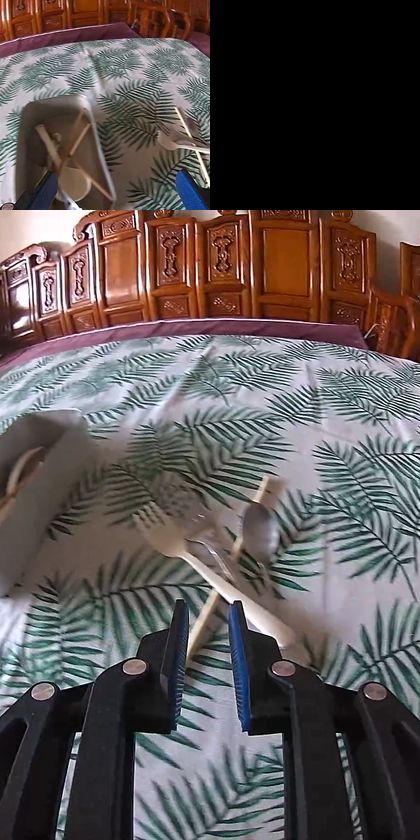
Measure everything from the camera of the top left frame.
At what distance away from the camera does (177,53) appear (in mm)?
591

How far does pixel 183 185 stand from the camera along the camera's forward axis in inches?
3.71

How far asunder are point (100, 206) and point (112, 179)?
0.046m

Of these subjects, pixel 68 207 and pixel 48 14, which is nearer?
pixel 68 207

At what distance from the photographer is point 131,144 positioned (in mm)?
286

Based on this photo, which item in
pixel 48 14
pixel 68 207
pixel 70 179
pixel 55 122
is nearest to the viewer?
pixel 68 207

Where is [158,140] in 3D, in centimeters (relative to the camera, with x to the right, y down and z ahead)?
(9.8, 6.3, 29.5)

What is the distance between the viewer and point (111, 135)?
0.300 meters

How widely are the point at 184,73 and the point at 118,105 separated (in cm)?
26.9

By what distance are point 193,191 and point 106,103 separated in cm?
29.3

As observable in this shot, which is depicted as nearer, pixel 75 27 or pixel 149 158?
pixel 149 158

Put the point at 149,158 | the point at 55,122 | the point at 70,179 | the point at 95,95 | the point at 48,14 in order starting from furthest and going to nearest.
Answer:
the point at 48,14 → the point at 95,95 → the point at 55,122 → the point at 149,158 → the point at 70,179

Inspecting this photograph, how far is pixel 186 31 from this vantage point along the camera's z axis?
77.2 cm

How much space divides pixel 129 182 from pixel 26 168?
0.520 feet

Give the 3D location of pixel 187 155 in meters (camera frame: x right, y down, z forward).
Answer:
(0.148, 0.087, 0.270)

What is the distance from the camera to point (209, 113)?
13.84 inches

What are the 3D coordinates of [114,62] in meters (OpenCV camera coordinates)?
(0.028, -0.130, 0.505)

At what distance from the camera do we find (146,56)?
0.546 metres

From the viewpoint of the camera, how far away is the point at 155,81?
1.421ft

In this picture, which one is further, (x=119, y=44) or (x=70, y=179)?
(x=119, y=44)

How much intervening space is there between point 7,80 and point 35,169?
320mm

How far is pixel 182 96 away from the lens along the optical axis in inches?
15.52

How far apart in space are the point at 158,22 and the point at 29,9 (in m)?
0.878
